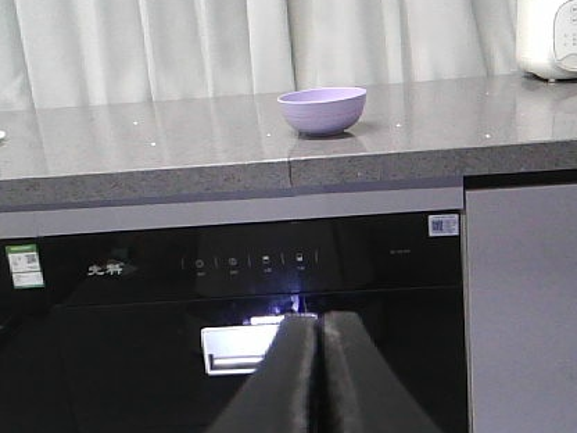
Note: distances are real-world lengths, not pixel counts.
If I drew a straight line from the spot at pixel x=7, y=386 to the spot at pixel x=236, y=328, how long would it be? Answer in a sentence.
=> The distance is about 14.3 in.
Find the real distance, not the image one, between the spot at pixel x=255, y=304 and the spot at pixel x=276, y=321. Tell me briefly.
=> Straight line: 1.5 in.
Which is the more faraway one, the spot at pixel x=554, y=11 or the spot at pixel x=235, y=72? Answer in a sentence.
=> The spot at pixel x=235, y=72 is further.
